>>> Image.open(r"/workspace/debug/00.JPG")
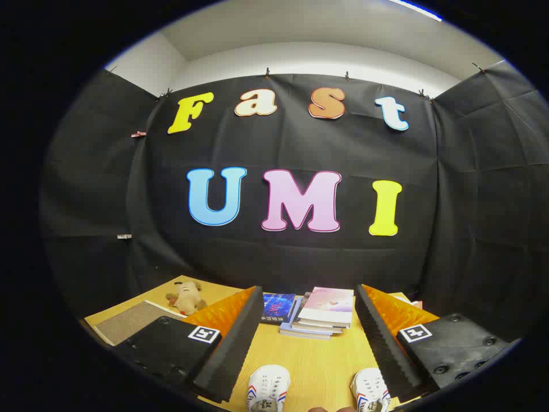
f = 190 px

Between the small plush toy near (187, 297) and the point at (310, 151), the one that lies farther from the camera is the point at (310, 151).
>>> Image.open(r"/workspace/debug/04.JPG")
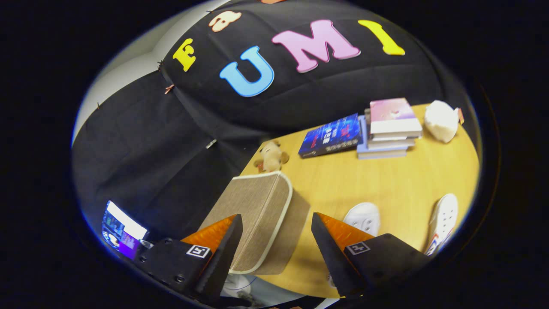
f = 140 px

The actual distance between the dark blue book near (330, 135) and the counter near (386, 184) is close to 31.4cm.
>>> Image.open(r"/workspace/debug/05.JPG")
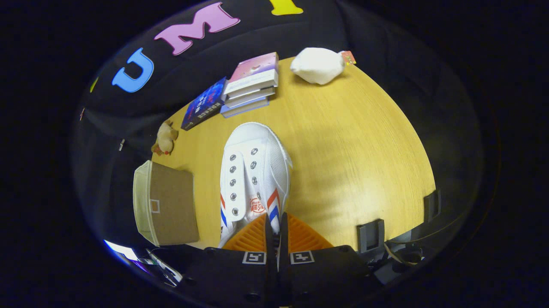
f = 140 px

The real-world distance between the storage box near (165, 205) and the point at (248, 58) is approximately 77.2cm.
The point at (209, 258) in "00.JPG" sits 93.0cm from the camera.
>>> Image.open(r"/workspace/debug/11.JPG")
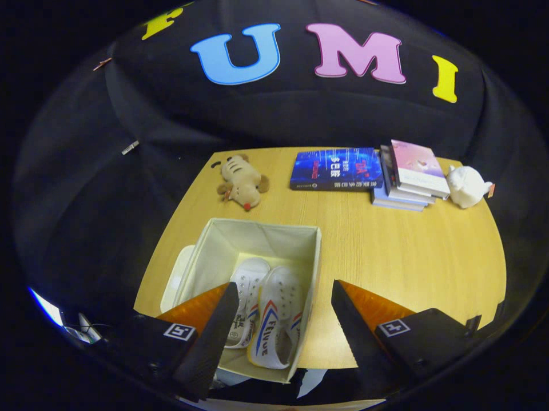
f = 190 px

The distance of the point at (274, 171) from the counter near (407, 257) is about 52.7cm.
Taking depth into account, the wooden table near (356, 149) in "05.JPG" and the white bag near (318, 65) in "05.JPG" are 27.0cm apart.
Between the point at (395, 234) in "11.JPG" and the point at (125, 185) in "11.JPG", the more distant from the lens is the point at (125, 185) in "11.JPG".
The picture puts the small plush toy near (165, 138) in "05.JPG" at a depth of 51.3cm.
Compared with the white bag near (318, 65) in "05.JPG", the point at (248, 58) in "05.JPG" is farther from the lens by 23.1cm.
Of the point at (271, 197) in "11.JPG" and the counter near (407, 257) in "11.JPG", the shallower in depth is the counter near (407, 257) in "11.JPG".
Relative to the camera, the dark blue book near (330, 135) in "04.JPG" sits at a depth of 52.4cm.
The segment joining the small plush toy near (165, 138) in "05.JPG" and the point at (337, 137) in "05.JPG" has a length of 71.5cm.
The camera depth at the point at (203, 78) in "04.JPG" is 75.6cm.
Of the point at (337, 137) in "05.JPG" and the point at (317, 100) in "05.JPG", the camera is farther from the point at (317, 100) in "05.JPG".
